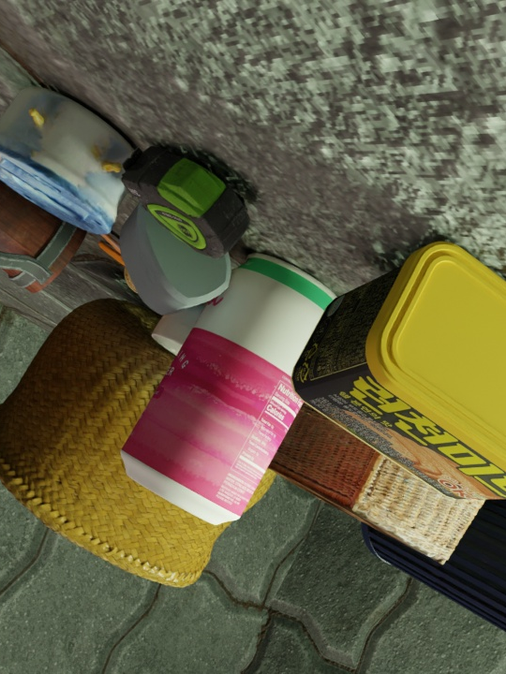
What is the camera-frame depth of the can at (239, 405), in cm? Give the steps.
Opposite edges: (304, 271), (172, 503)
True span across the line of sight ≈ 17.6 cm
Span in pixels = sqrt((304 - 172)^2 + (503 - 271)^2) = 267 px
Focal length ≈ 860 px
Depth = focal length * true span / span in pixels = 860 * 17.6 / 267 = 56.7 cm
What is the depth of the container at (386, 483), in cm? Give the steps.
Opposite edges: (285, 438), (465, 533)
True span across the line of sight ≈ 16.4 cm
Span in pixels = sqrt((465 - 285)^2 + (533 - 438)^2) = 204 px
Depth = focal length * true span / span in pixels = 860 * 16.4 / 204 = 69.1 cm
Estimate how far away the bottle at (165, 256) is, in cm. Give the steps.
Opposite edges: (121, 228), (227, 288)
True span across the line of sight ≈ 8.1 cm
Span in pixels = sqrt((227 - 121)^2 + (288 - 228)^2) = 122 px
Depth = focal length * true span / span in pixels = 860 * 8.1 / 122 = 57.1 cm
